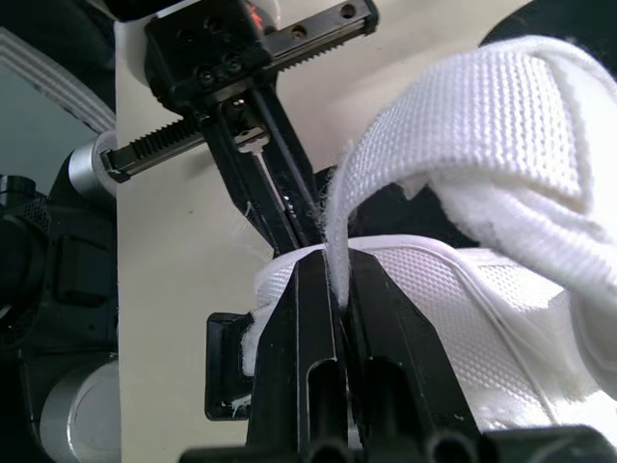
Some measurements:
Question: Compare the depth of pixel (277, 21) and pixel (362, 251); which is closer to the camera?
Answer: pixel (362, 251)

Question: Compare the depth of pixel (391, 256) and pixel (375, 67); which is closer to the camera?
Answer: pixel (391, 256)

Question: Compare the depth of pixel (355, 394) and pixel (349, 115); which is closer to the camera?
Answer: pixel (355, 394)

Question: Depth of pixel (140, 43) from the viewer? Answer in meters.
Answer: 0.129

